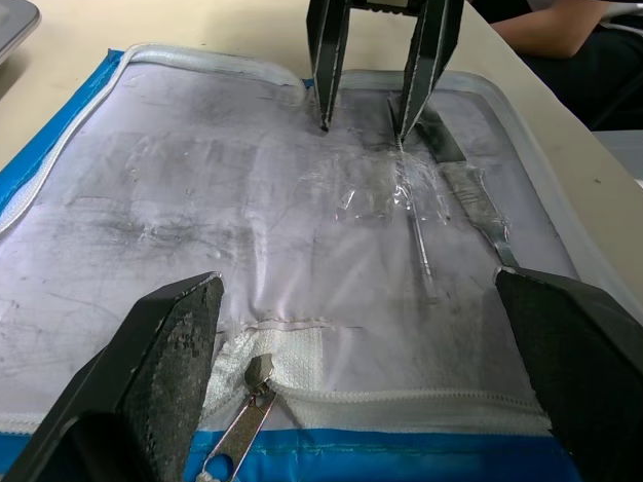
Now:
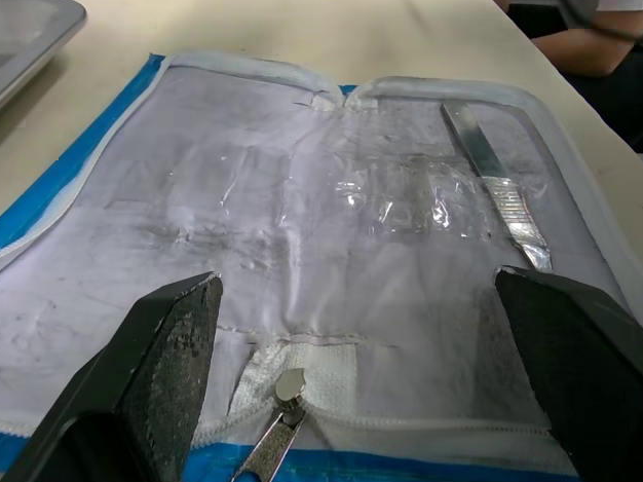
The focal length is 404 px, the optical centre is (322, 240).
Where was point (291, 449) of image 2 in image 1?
[261, 430]
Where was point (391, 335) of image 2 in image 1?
[356, 316]
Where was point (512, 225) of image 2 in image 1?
[471, 208]
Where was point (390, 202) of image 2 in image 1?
[353, 190]
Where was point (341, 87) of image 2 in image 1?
[304, 81]
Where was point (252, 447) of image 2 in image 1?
[224, 432]
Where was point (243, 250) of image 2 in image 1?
[209, 241]
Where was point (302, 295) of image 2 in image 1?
[268, 283]
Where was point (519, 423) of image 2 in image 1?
[477, 392]
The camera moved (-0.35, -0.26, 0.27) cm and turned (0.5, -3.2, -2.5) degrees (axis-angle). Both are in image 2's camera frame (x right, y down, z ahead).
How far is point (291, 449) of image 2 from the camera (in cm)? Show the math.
Same point in image 1: (261, 430)
Lens distortion: small
Corrected for the turn = (261, 430) rotated by (-0.5, 3.2, 2.5) degrees = (275, 431)
Parallax in y = 431 - 449 = -18 px
Pixels from centre = 431 - 240 = 191 px
Depth = (focal length × move down - pixels from centre × move ahead) / parallax = (404 × (-0.26) - 191 × 0.27) / (-18) = (-105.04 - 51.57) / (-18) = -156.61 / (-18) = 8.7 cm
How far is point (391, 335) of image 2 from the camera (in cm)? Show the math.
Same point in image 1: (356, 316)
Lens distortion: small
Corrected for the turn = (356, 316) rotated by (-0.5, 3.2, 2.5) degrees = (375, 322)
Parallax in x = 375 - 391 = -16 px
Pixels from centre = 375 - 322 = 53 px
Depth = (focal length × move right - pixels from centre × move ahead) / parallax = (404 × (-0.35) - 53 × 0.27) / (-16) = (-141.4 - 14.31) / (-16) = -155.71 / (-16) = 9.7 cm
